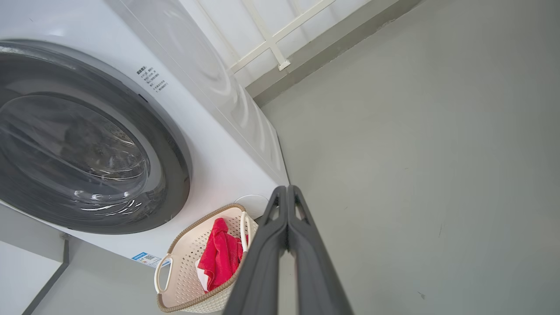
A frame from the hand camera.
Input: Compare the depth of the point at x=41, y=75 and the point at x=110, y=284; which is closer to the camera?
Output: the point at x=41, y=75
Input: Where along the depth axis is the point at x=514, y=201, counting from the camera, in mm?
Output: 400 mm
Input: Please tell me the depth of the point at x=154, y=109 as seen from the camera. Measure in mm.
Output: 428 mm
Input: What's the z-distance of the point at x=136, y=232 from the camera, in mm?
Output: 633 mm
Input: How far does the point at x=435, y=218 lie from the point of view of this shot, in mm?
Output: 460 mm
